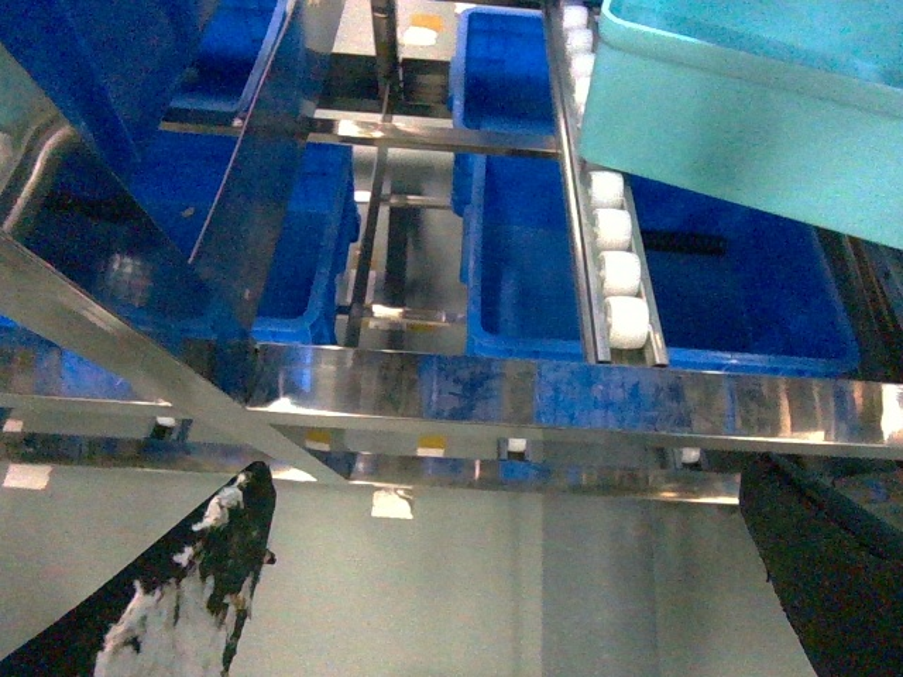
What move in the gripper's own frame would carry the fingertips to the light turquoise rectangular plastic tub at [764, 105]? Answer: Right: 0.161 metres, up: 0.027 metres, forward: 0.267 metres.
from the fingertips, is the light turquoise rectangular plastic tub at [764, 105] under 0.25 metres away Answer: Nope.
